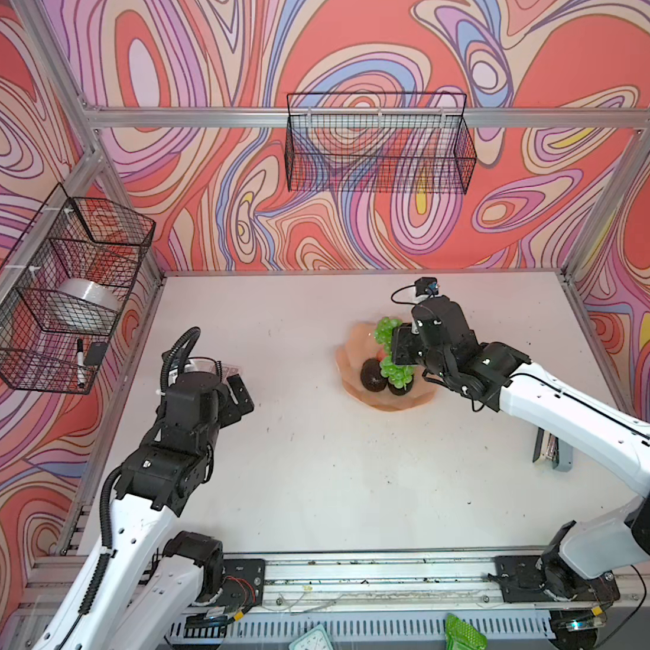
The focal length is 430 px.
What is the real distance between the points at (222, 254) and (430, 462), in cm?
77.8
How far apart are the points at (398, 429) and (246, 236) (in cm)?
64.8
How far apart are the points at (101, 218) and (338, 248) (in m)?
0.586
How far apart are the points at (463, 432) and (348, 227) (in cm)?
59.8
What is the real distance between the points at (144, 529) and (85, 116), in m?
0.827
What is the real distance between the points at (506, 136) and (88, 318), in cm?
93.9
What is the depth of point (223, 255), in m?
1.224
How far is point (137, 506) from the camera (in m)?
0.482
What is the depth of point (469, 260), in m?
1.267
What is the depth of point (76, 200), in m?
0.830
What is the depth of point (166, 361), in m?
0.536
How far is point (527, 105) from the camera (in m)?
0.936
